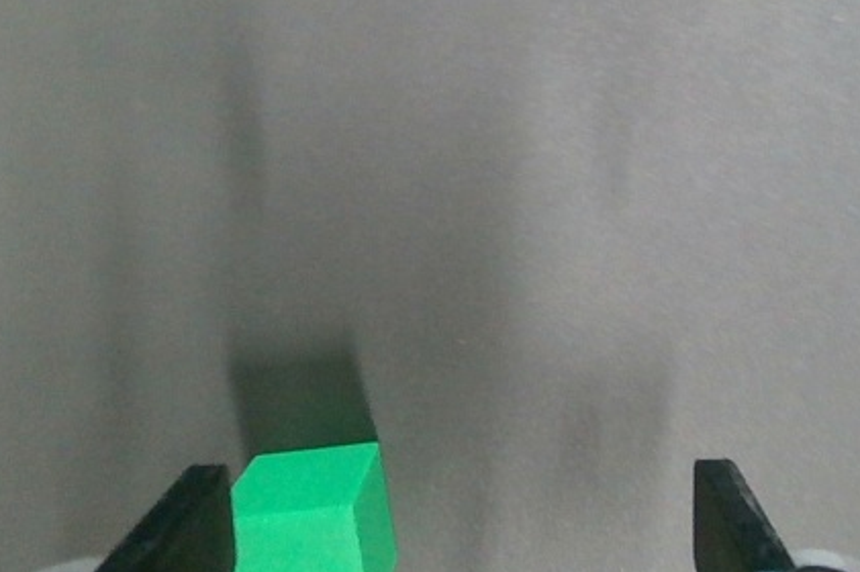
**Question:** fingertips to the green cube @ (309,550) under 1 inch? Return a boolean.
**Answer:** False

